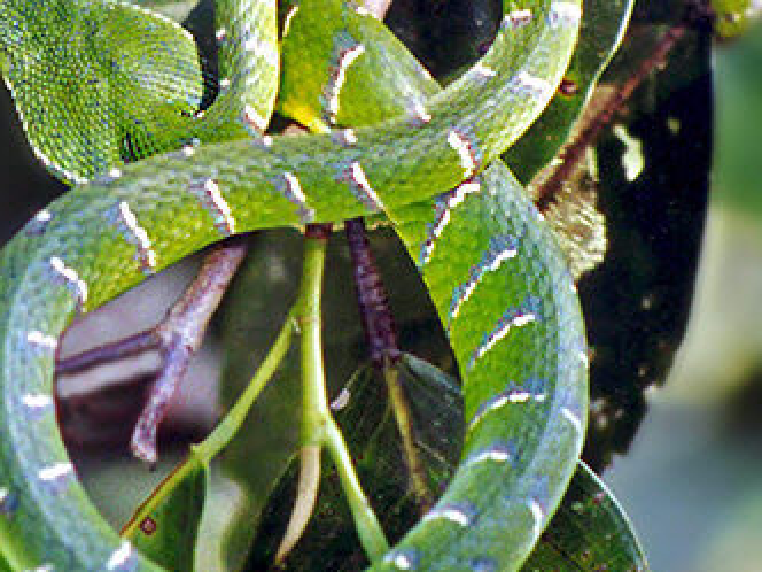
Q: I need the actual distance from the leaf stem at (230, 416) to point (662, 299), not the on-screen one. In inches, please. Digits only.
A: 3.9
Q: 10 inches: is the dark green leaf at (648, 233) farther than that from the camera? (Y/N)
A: Y
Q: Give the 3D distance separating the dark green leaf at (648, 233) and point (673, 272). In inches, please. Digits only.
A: 0.4
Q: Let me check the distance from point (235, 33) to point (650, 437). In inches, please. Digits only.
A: 4.3
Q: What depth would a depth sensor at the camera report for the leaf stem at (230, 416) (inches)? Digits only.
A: 11.7
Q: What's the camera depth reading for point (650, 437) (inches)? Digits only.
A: 13.5
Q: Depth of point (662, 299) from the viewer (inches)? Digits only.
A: 13.8
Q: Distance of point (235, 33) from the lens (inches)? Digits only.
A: 13.0
